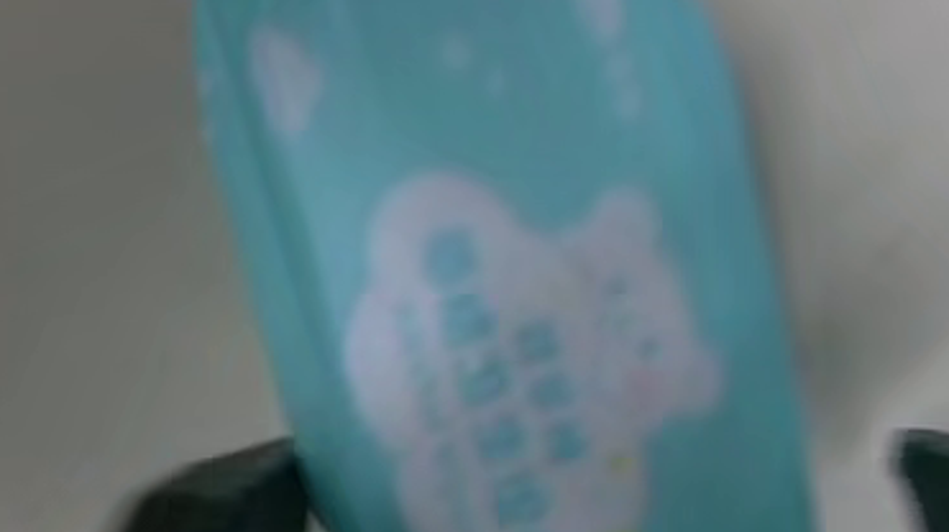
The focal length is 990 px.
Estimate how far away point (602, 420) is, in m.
0.08
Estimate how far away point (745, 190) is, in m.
0.08
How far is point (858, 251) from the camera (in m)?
0.11
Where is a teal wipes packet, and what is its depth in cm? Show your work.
Pixel: (528, 420)
Opposite edges: (282, 405), (773, 264)
Size in pixels = sqrt((773 - 282)**2 + (405 - 264)**2) = 511 px
Actual size ~ 4.4 cm
Distance from the camera = focal length * actual size / size in pixels = 990 * 4.4 / 511 = 8.5 cm
